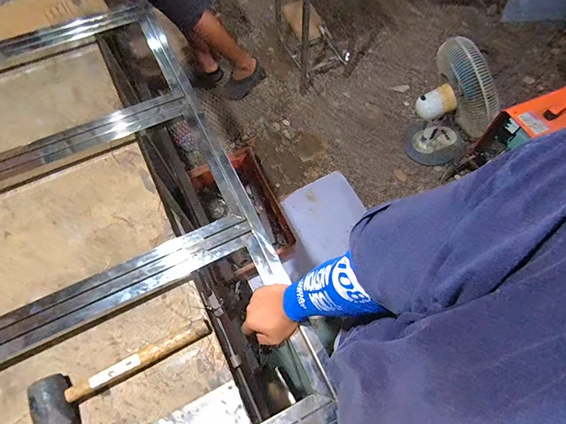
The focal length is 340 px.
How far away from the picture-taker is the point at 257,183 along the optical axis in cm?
158.7

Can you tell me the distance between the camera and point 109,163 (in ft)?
2.79

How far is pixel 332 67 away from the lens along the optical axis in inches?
75.49

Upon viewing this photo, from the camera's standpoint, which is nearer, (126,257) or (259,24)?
(126,257)

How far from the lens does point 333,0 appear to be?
2005 millimetres

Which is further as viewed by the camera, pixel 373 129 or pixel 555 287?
pixel 373 129

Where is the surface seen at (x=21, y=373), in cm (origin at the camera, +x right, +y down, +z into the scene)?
(-52.2, 32.2, 67.1)

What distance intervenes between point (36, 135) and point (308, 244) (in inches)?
43.83

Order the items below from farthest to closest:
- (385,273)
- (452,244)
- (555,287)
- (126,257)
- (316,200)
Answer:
(316,200)
(126,257)
(385,273)
(452,244)
(555,287)

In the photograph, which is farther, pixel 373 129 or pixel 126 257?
pixel 373 129

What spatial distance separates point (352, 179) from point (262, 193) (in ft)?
1.59

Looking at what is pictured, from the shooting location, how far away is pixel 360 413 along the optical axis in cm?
37.1

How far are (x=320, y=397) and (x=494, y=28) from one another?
2.65 meters

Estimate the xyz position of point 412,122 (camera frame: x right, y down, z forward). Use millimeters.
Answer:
(726, -502, 1881)

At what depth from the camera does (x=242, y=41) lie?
1.96 m

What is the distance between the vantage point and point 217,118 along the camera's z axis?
6.062 feet

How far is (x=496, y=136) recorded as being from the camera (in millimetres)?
1270

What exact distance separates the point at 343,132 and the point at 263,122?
1.446 ft

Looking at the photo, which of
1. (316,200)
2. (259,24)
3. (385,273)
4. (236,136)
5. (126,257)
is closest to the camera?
(385,273)

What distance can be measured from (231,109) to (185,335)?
144.7cm

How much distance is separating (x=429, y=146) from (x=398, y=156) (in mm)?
162

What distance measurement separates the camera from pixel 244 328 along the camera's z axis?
25.29 inches

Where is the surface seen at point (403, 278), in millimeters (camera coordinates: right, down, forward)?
(110, 61, 308)
